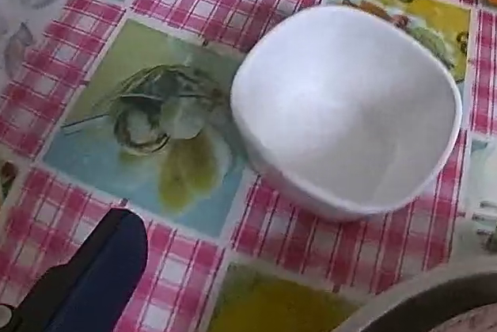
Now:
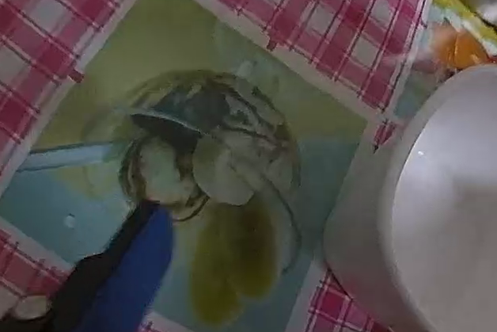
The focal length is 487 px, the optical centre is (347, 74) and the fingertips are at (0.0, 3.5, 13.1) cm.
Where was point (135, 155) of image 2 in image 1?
[123, 119]
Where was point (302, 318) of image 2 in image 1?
[240, 207]
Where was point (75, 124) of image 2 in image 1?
[87, 107]
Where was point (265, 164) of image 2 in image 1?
[206, 113]
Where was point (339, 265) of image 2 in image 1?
[261, 170]
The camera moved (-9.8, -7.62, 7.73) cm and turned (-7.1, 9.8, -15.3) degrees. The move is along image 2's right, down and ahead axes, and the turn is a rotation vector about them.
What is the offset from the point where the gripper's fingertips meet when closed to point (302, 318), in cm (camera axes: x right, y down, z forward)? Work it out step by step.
In image 1: (240, 207)
Lens distortion: too large to triangulate
Estimated depth: about 17.0 cm
Right of the camera: about -1.7 cm
Down from the camera: about 9.3 cm
Offset = (right, down, depth) - fingertips = (-1.7, 9.3, 17.0) - (0.0, 3.5, 13.1) = (-1.7, 5.8, 3.9) cm
Is that point where the fingertips would close? no
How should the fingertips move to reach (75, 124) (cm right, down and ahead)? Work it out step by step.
In image 1: (87, 107)
Lens distortion: too large to triangulate
Estimated depth: about 15.3 cm
Right of the camera: about -9.7 cm
Down from the camera: about 1.7 cm
Offset = (right, down, depth) - fingertips = (-9.7, 1.7, 15.3) - (0.0, 3.5, 13.1) = (-9.7, -1.8, 2.2) cm
Is that point where the fingertips would close? no
